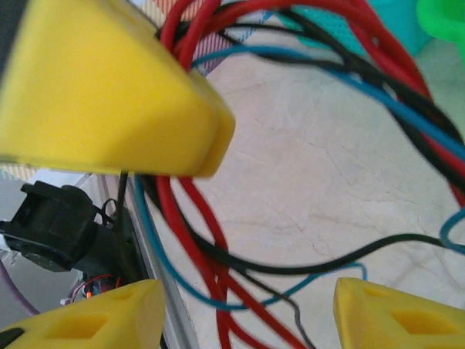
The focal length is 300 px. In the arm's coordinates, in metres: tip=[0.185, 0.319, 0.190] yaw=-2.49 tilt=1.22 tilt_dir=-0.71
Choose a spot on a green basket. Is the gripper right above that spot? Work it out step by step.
Green basket: at (463, 30)
Going straight down, the gripper lands at: (248, 294)
Error right in the image ≈ 0.134 m
Error up in the image ≈ 0.184 m
Image right, in the arm's axes = (cos(yaw), sin(yaw)) = (cos(-2.49), sin(-2.49)) = (-0.795, -0.606)
Image up, in the arm's axes = (-sin(yaw), cos(yaw)) = (0.606, -0.795)
Move = error right × image right + error up × image up = 0.134 × (-0.795, -0.606) + 0.184 × (0.606, -0.795) = (0.005, -0.227) m
Target = tip + move = (0.185, 0.319) + (0.005, -0.227) = (0.190, 0.092) m
Length of the move = √(0.005² + (-0.227)²) = 0.227 m
Lined up (within 0.02 m)? 0.227 ≥ 0.02, so no
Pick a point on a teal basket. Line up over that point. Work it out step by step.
Teal basket: at (395, 8)
Going straight down, the gripper lands at: (248, 294)
Error right in the image ≈ 0.113 m
Error up in the image ≈ 0.263 m
Image right, in the arm's axes = (cos(yaw), sin(yaw)) = (cos(-2.49), sin(-2.49)) = (-0.795, -0.606)
Image up, in the arm's axes = (-sin(yaw), cos(yaw)) = (0.606, -0.795)
Move = error right × image right + error up × image up = 0.113 × (-0.795, -0.606) + 0.263 × (0.606, -0.795) = (0.070, -0.278) m
Target = tip + move = (0.185, 0.319) + (0.070, -0.278) = (0.255, 0.041) m
Length of the move = √(0.070² + (-0.278)²) = 0.287 m
Lined up already (within 0.02 m)? 0.287 ≥ 0.02, so no
